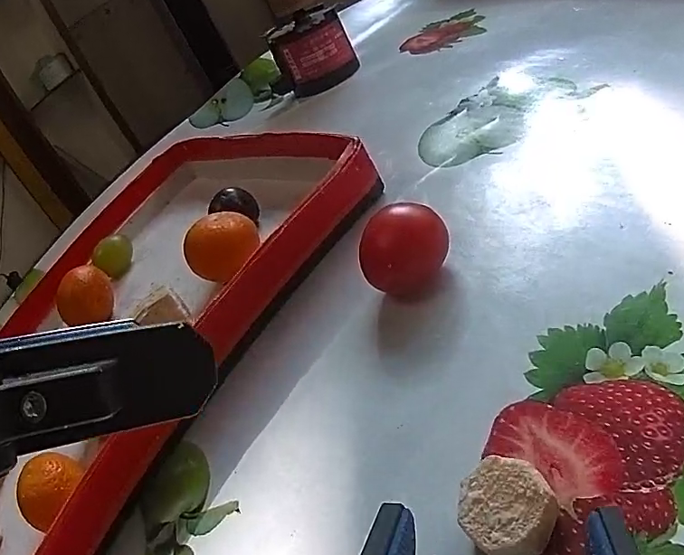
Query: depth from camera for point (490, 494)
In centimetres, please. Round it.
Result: 12
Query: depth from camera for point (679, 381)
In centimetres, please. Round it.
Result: 13
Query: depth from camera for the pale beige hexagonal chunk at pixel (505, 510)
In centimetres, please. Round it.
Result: 11
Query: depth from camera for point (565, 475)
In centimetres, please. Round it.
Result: 13
